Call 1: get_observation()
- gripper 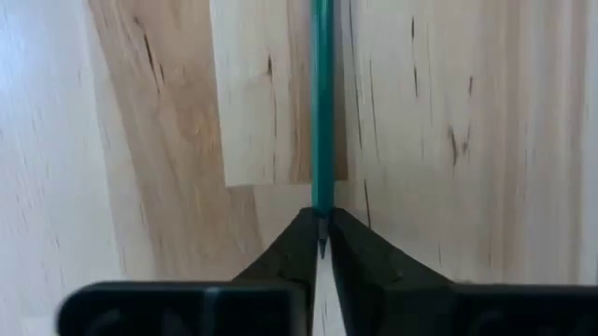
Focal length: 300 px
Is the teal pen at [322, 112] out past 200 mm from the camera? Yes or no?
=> No
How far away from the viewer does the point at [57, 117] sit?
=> About 94 mm
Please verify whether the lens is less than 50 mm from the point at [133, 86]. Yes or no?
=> No
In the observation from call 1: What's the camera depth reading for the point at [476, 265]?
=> About 96 mm
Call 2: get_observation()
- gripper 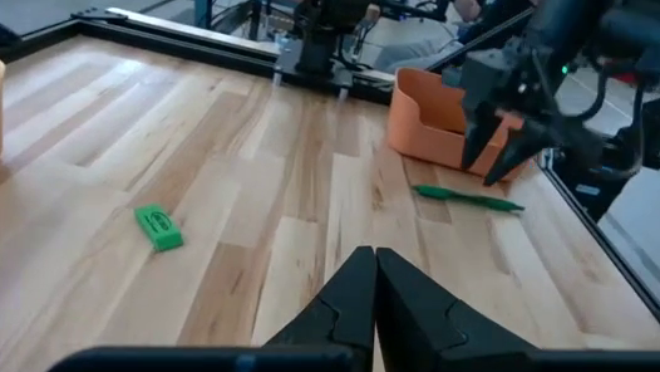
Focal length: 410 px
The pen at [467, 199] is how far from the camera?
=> About 466 mm
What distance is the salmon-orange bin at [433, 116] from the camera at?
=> About 615 mm
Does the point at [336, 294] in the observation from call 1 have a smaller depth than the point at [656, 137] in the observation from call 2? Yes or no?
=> Yes
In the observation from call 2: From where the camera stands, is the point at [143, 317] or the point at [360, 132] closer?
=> The point at [143, 317]
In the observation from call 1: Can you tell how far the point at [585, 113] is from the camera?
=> About 88 mm
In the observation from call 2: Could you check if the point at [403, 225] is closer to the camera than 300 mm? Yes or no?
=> No
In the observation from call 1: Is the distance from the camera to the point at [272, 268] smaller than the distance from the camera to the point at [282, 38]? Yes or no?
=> Yes
